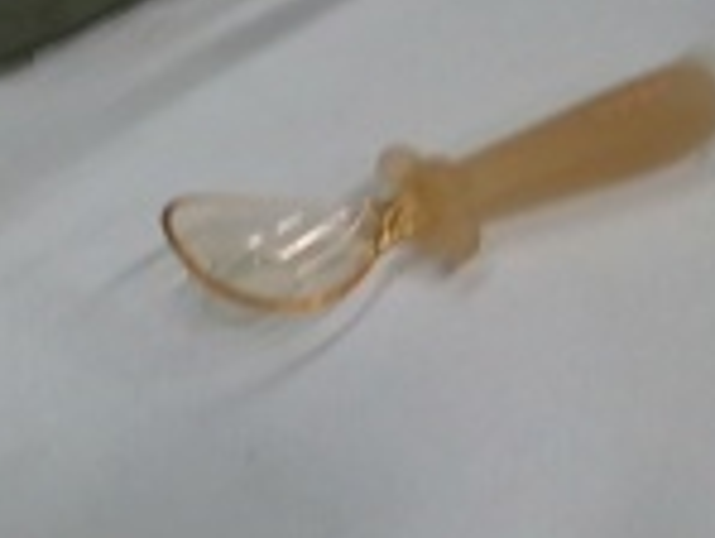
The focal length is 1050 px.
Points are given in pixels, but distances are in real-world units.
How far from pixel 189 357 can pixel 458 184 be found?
61 millimetres

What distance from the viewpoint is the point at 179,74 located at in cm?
22.9

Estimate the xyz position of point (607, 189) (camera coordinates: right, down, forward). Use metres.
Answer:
(0.051, -0.016, 0.220)

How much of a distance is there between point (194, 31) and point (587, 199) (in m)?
0.10

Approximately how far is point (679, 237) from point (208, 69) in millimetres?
105

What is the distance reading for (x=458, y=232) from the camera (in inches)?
7.61

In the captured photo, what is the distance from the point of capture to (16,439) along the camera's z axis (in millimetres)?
156

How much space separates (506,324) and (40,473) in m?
0.09

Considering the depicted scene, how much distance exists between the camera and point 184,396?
0.17m

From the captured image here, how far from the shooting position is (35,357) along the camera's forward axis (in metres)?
0.17

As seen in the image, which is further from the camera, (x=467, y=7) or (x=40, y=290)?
(x=467, y=7)

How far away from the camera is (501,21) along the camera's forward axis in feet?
0.86

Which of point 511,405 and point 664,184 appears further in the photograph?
point 664,184

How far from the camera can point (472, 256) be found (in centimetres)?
19.8

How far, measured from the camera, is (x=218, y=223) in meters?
0.20

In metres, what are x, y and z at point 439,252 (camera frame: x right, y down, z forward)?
(0.015, -0.003, 0.197)

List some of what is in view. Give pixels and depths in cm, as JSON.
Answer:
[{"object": "small plastic spoon", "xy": [439, 189], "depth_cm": 19.7}]
